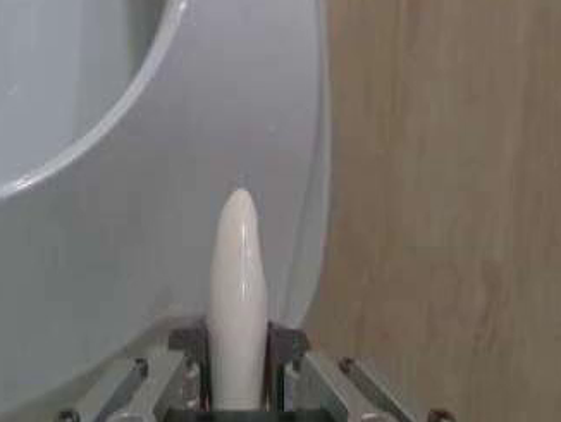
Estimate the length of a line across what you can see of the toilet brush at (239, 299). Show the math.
Physical size ≈ 1.9 cm
Opposite edges: (209, 299), (267, 299)
Apparent size = 267 − 209 = 58 px
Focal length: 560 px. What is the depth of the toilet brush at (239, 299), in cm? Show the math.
Distance = focal length × physical size / apparent size = 560 × 1.9 / 58 = 18.3 cm
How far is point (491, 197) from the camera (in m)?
0.510
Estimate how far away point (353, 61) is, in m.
0.628
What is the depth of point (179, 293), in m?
0.228
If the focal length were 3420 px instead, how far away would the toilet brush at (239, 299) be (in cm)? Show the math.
Distance = focal length × physical size / apparent size = 3420 × 1.9 / 58 = 112.0 cm
